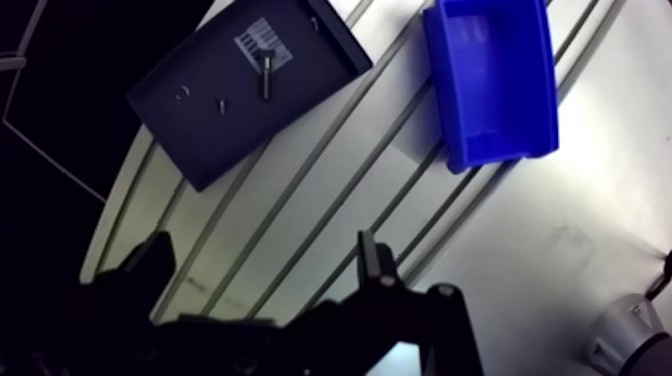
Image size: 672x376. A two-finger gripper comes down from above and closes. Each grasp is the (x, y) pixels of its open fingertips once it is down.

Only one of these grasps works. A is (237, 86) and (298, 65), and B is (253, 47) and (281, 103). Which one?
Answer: A

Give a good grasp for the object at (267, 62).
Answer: [[247, 74], [283, 78]]

